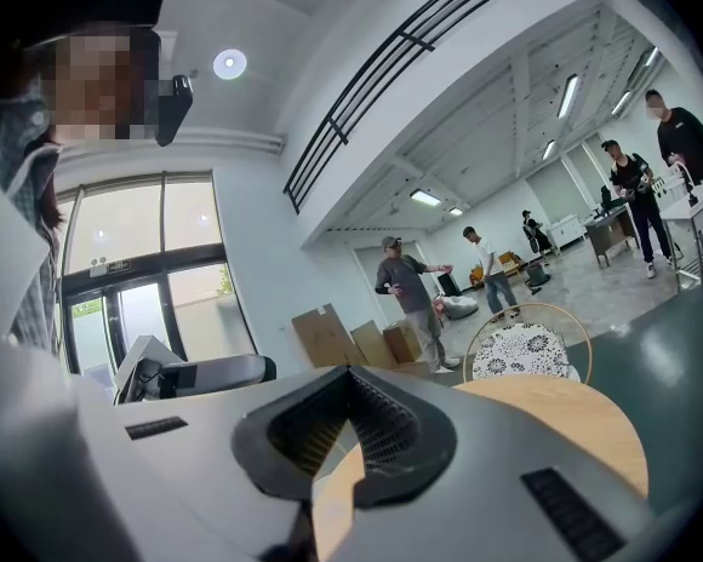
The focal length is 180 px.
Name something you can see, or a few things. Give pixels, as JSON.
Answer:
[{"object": "thin slit", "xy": [336, 458]}]

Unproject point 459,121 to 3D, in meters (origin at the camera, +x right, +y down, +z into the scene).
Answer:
(1.360, -1.981, 1.640)

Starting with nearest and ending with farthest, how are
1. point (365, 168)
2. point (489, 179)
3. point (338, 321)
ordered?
point (365, 168)
point (338, 321)
point (489, 179)

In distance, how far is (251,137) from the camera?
2.734 metres

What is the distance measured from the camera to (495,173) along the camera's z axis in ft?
10.754

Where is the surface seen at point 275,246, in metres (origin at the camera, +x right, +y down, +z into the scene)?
(-1.184, -0.540, 2.709)

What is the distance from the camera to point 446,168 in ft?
8.751

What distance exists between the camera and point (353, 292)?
3317 millimetres

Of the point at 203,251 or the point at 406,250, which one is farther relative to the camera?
the point at 406,250

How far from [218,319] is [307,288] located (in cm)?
135.2

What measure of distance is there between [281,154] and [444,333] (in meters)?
5.017

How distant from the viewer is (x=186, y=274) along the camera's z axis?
2.071 meters

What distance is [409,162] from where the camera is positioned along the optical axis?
207.6 centimetres

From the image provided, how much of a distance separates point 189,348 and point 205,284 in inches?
35.92

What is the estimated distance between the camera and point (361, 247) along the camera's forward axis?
392.3cm

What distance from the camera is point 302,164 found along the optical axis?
2.690m

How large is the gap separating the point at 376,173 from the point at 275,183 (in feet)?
6.700

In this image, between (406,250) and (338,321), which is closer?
(338,321)
